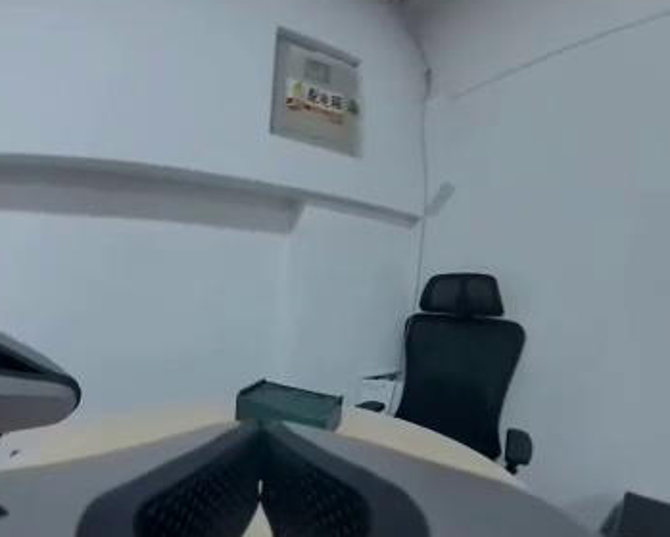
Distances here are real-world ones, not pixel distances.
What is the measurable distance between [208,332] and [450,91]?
1.691 metres

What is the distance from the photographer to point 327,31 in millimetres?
1228

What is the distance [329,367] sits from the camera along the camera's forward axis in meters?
1.232

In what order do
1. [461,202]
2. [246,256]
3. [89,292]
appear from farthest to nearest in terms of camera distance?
[461,202], [246,256], [89,292]

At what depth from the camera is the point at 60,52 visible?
1.860 feet

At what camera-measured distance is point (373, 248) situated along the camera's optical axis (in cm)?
136.6

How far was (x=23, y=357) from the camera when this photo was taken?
0.101 m

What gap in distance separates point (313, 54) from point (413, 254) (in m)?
1.089

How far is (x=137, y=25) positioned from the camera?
2.364ft

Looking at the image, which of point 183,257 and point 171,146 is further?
point 183,257

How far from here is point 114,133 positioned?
703 mm

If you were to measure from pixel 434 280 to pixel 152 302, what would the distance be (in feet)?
3.847

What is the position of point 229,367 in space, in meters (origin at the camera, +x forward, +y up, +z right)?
(1.064, -0.400, -0.410)

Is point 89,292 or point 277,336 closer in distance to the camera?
point 89,292

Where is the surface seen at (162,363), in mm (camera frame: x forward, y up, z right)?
(905, -356, -623)

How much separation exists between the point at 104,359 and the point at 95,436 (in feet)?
1.466

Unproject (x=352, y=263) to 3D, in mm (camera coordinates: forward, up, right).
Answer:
(1300, 21, 77)

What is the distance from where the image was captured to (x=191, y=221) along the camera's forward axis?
3.234ft

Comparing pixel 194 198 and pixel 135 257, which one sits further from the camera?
pixel 194 198

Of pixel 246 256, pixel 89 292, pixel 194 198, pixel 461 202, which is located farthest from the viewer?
pixel 461 202

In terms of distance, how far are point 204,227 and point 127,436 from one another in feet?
2.521

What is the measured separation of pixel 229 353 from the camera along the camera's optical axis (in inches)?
42.01

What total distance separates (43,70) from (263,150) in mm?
849
